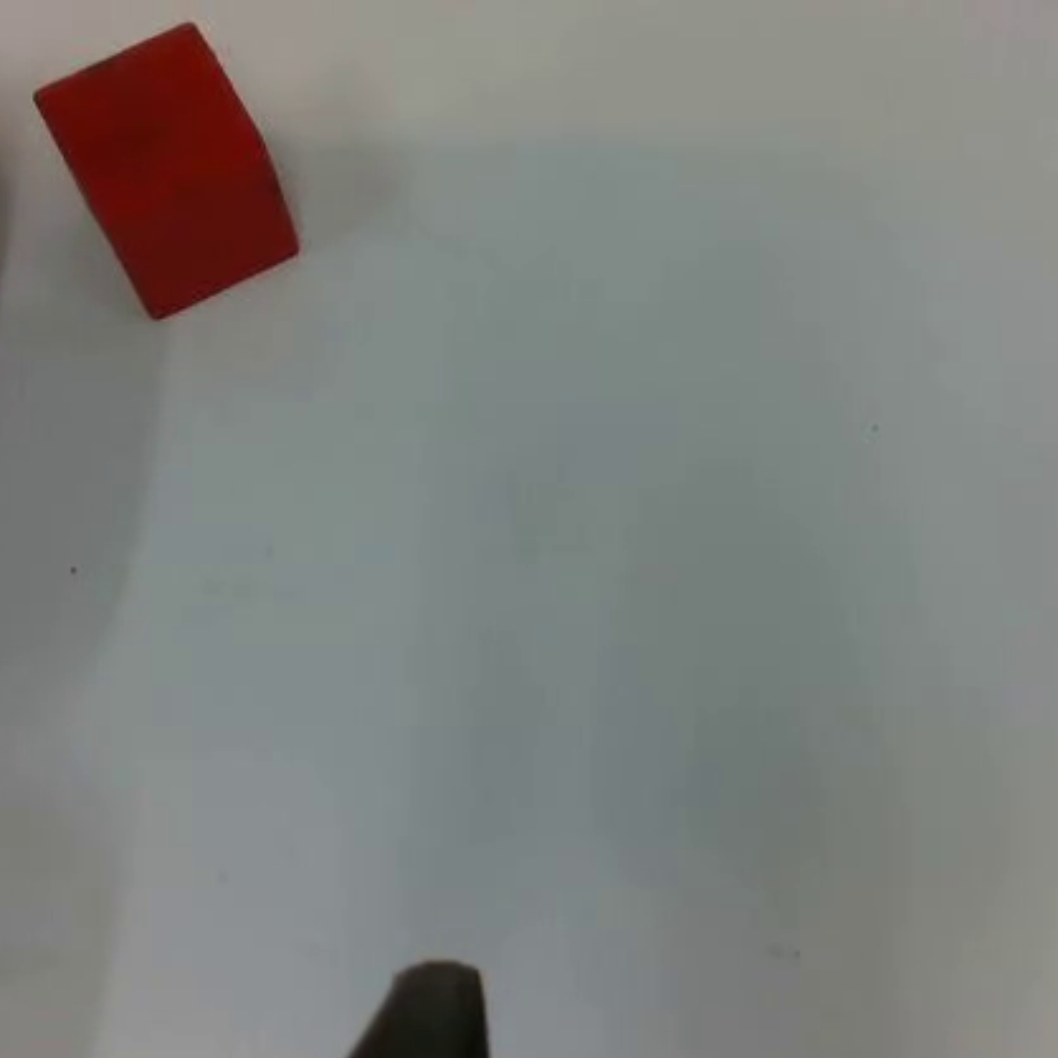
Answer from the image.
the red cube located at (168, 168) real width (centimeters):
4.9
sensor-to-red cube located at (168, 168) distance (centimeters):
41.2
